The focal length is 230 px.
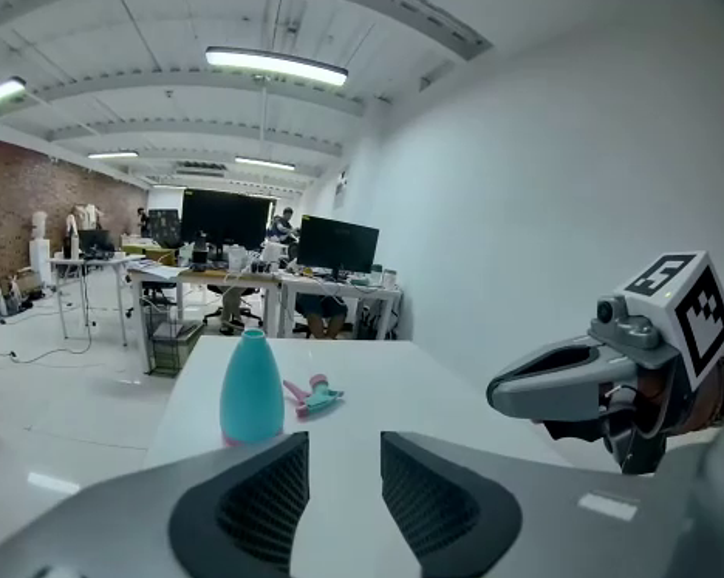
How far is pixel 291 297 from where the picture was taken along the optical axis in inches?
58.32

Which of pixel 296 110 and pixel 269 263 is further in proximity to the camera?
pixel 296 110

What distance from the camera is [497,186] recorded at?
1207 millimetres

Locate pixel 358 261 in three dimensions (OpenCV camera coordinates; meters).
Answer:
(-0.029, -0.211, 1.810)

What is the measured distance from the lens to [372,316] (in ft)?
6.498

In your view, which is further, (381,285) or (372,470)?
(381,285)

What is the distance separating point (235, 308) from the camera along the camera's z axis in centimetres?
198.1

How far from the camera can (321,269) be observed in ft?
5.888

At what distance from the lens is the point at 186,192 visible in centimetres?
127.6

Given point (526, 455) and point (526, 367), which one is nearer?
point (526, 367)

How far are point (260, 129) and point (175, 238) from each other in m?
3.009

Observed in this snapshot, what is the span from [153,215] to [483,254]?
2.271m

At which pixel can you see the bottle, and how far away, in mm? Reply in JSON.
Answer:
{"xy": [252, 387], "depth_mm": 215}

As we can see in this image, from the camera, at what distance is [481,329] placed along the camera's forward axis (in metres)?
1.218

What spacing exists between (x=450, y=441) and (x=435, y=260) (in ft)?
4.730

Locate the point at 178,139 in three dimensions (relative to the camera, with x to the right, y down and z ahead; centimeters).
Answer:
(-350.6, -307.5, 349.3)

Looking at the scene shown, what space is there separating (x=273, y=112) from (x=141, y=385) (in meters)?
3.667

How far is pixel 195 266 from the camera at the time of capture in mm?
1247
